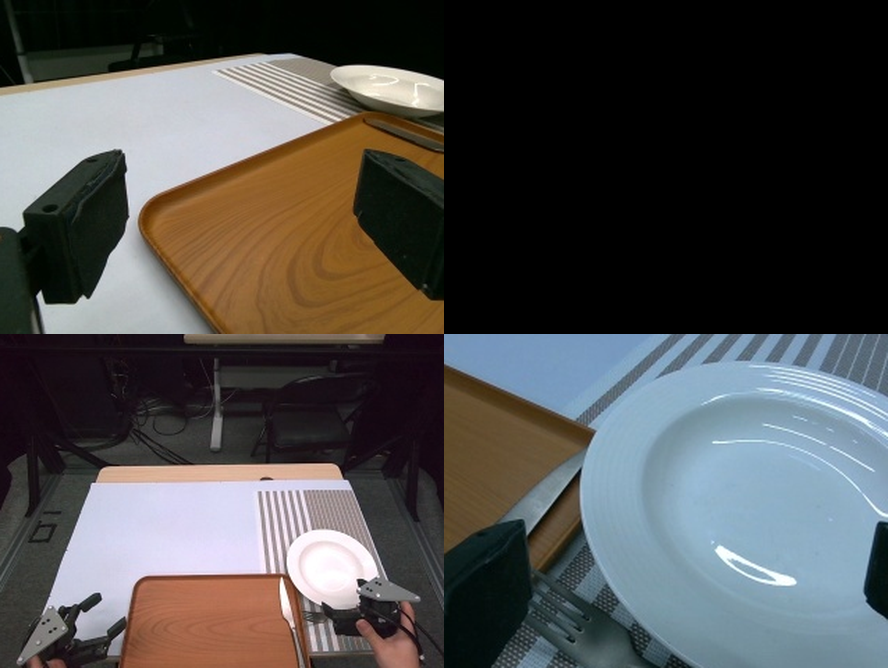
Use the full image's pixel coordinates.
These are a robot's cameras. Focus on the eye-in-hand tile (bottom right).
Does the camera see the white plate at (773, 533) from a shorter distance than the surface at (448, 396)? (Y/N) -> Y
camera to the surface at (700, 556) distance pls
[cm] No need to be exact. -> 18cm
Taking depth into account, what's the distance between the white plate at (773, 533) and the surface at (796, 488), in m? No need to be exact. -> 0.04m
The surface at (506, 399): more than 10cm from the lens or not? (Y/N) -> Y
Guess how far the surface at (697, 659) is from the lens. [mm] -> 120mm
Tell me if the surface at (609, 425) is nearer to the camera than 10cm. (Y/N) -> N
